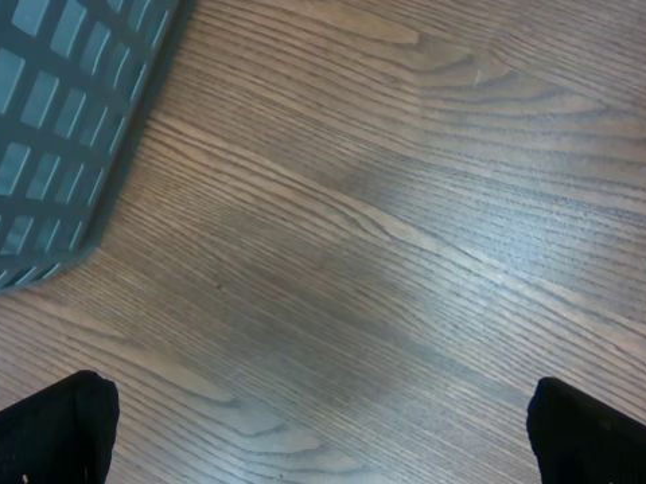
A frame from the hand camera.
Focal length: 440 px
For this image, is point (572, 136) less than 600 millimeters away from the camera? yep
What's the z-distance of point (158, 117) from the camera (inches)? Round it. 13 inches
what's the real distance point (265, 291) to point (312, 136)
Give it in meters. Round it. 0.11 meters
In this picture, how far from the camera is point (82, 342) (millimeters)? 327 millimeters
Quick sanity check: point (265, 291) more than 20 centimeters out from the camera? yep
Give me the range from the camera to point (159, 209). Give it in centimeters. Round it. 32 centimeters
